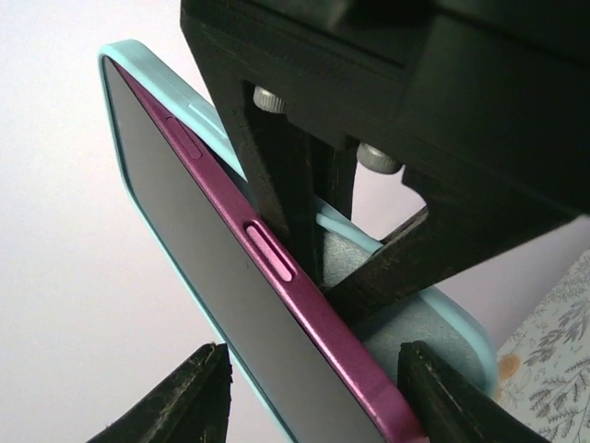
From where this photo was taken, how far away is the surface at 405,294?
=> about 0.075 metres
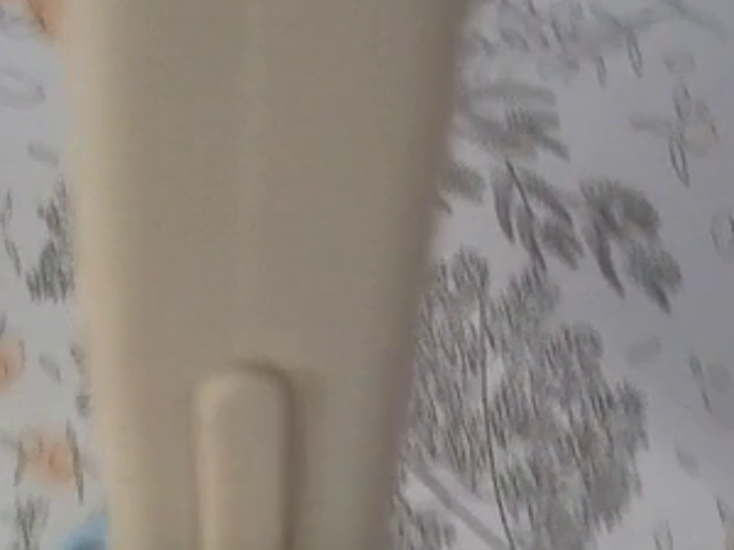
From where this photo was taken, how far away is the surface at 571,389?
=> about 0.237 metres
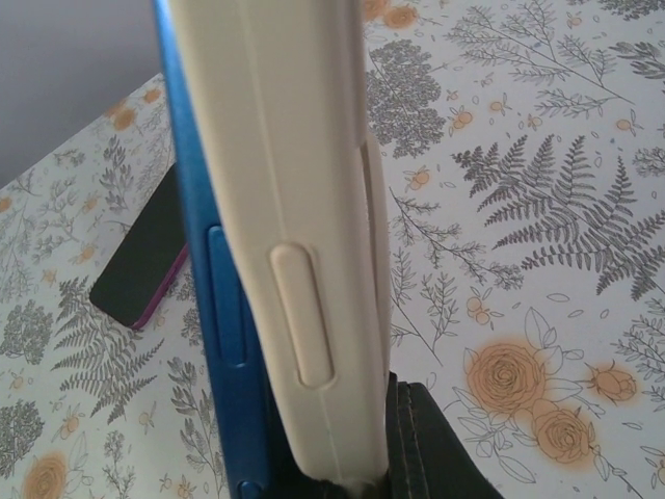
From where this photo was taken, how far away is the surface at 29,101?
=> about 0.537 metres
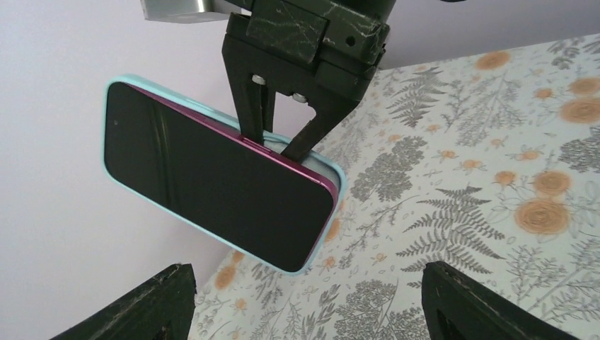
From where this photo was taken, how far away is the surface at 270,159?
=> about 0.160 metres
